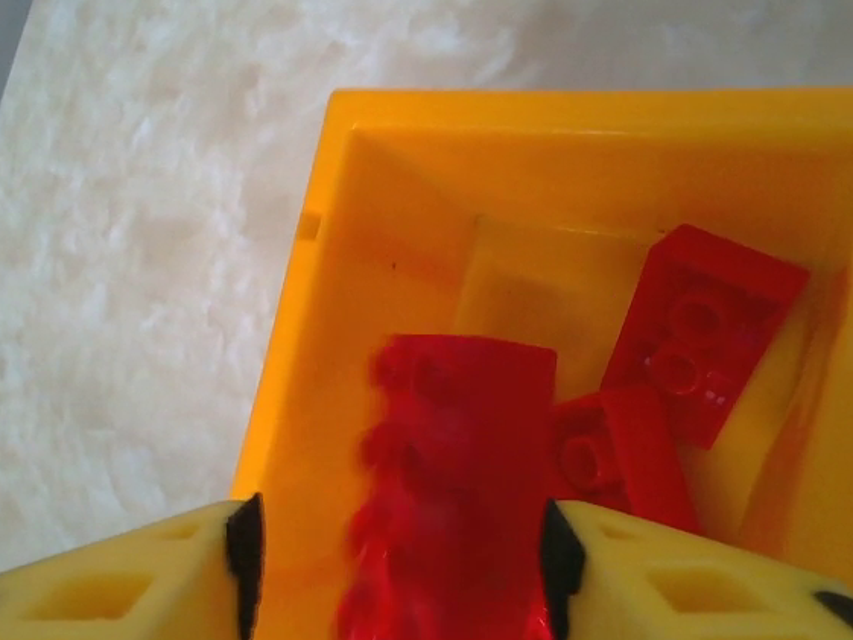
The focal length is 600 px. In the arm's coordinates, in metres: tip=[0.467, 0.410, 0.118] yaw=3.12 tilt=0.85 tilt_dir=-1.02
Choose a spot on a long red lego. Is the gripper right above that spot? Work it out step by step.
Long red lego: at (712, 298)
Going straight down, the gripper lands at: (519, 502)
Error right in the picture ≈ 0.044 m
Error up in the picture ≈ 0.046 m
Picture right, in the arm's axes = (cos(yaw), sin(yaw)) = (cos(3.12), sin(3.12)) = (-1.000, 0.022)
Picture up, in the arm's axes = (-sin(yaw), cos(yaw)) = (-0.022, -1.000)
Move = error right · picture right + error up · picture up = 0.044 · (-1.000, 0.022) + 0.046 · (-0.022, -1.000) = (-0.045, -0.045) m
Target = tip + move = (0.467, 0.410) + (-0.045, -0.045) = (0.422, 0.365) m
Length of the move = √((-0.045)² + (-0.045)²) = 0.064 m
Lined up (within 0.02 m)? 0.064 ≥ 0.02, so no
